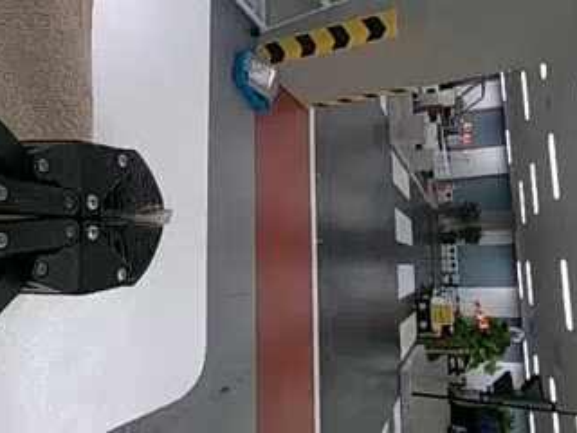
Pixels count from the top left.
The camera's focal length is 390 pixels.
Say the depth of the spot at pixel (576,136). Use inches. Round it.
236 inches
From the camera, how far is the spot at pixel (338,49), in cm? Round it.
209 centimeters
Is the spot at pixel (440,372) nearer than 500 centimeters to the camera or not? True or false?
false
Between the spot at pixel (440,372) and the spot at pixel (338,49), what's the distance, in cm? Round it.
853 centimeters
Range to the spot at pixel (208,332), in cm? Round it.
171 centimeters
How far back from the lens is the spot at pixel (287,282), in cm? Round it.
250 centimeters
